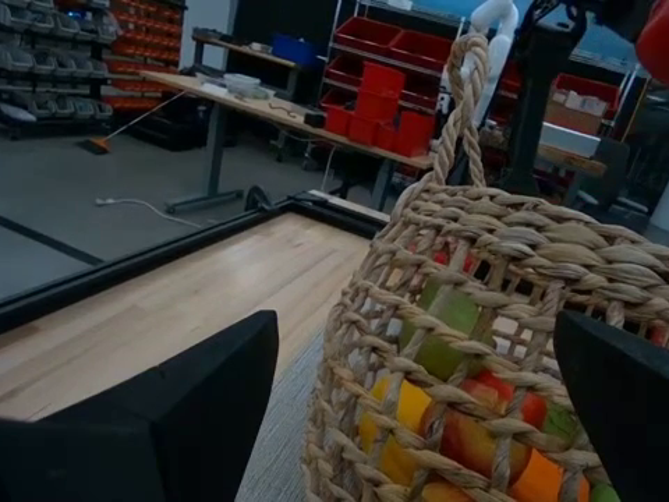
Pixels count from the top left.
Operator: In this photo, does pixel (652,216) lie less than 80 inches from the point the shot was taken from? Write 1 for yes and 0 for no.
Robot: 0
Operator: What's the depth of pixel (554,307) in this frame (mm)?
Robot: Its depth is about 166 millimetres.
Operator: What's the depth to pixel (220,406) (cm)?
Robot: 7.9 centimetres.
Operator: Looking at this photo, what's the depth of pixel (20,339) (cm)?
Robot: About 40.3 centimetres.
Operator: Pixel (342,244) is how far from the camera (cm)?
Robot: Pixel (342,244) sits about 76.6 centimetres away.
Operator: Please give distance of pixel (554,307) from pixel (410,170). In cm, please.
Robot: Roughly 239.4 centimetres in a straight line.
